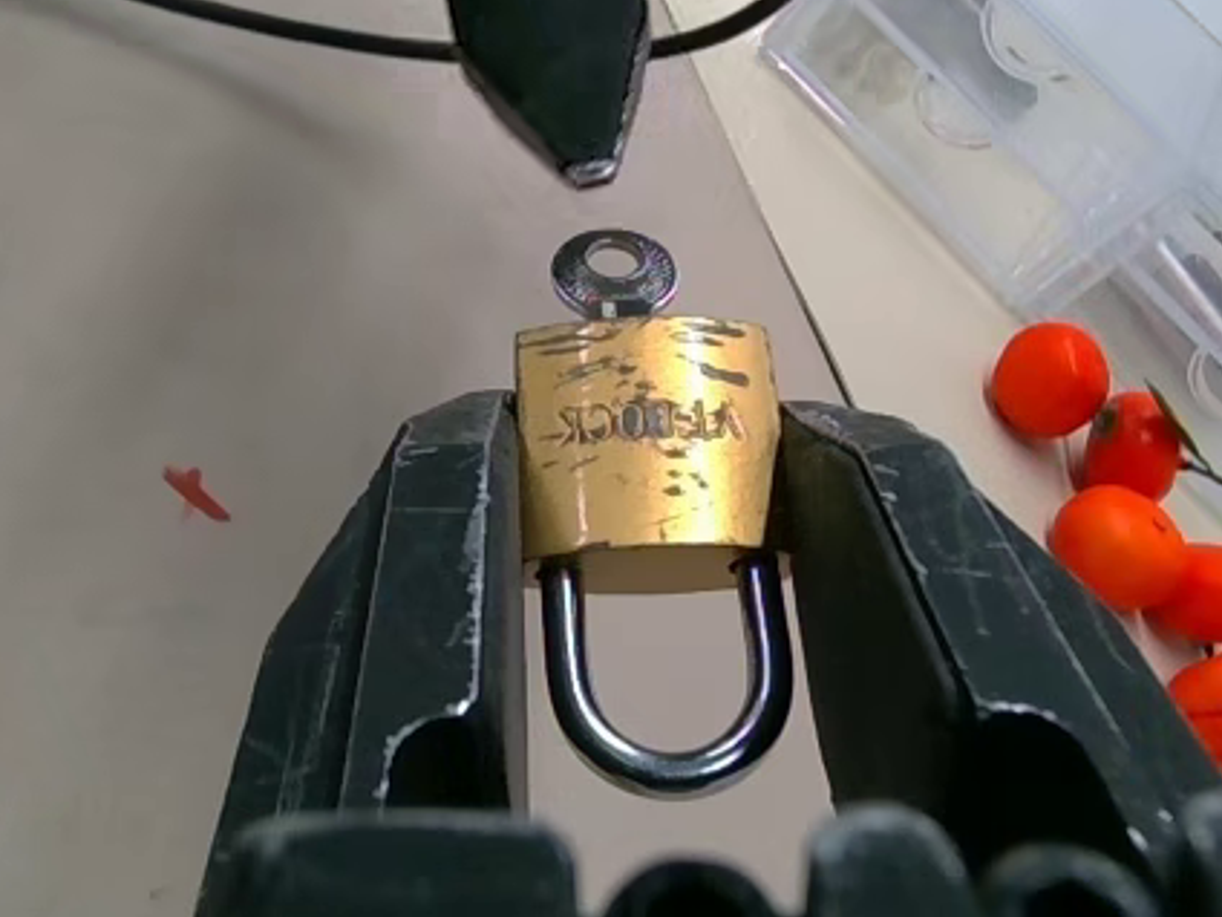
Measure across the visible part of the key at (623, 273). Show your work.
Physical size ≈ 1.2 cm
Edges: (551, 273), (675, 273)
Apparent size = 675 - 551 = 124 px
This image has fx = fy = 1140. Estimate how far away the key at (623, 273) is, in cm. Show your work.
Depth = focal length * physical size / apparent size = 1140 * 1.2 / 124 = 11.0 cm
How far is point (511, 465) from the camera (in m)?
0.093
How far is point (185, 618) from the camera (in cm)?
21.1
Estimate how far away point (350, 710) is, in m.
0.062
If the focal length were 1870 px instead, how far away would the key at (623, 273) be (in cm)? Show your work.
Depth = focal length * physical size / apparent size = 1870 * 1.2 / 124 = 18.1 cm
